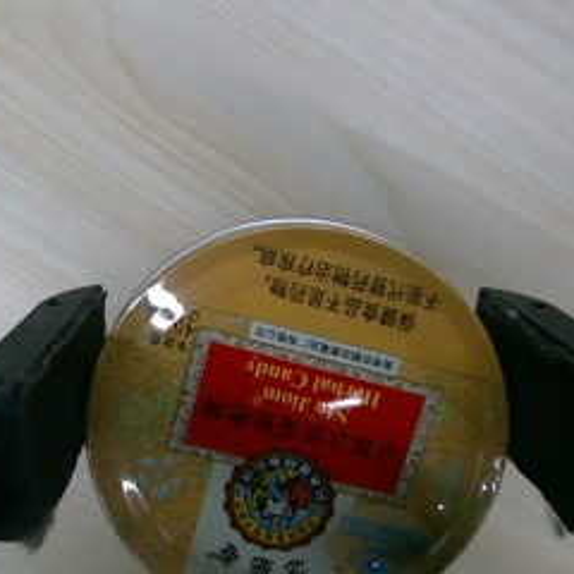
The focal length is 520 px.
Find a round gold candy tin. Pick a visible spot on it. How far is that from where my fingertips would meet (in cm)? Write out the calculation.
Where the fingertips would meet: at (284, 317), depth: about 11.2 cm
Round gold candy tin: at (297, 414), depth: about 7.3 cm
Forward = object depth - fingertip depth = 7.3 - 11.2 = -3.9 cm
Right of the fingertips: about -0.1 cm
Down from the fingertips: about 1.2 cm
Straight-line distance = sqrt(forward^2 + right^2 + down^2) = sqrt((-3.9)^2 + (-0.1)^2 + 1.2^2) = 4.1 cm
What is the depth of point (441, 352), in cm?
7.4
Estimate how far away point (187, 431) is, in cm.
7.4
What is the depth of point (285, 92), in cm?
13.6
